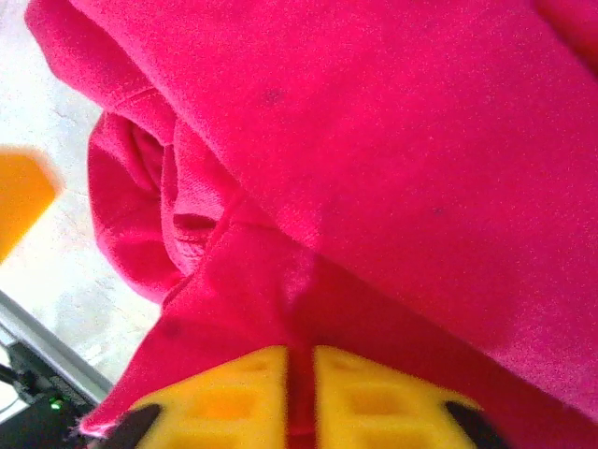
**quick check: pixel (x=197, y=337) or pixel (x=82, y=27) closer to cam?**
Pixel (x=197, y=337)

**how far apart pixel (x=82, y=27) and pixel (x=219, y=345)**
Around 128 millimetres

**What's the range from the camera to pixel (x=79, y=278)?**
Around 295 millimetres

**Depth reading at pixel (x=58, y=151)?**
Around 263 millimetres

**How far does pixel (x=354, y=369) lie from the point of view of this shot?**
Around 75 millimetres

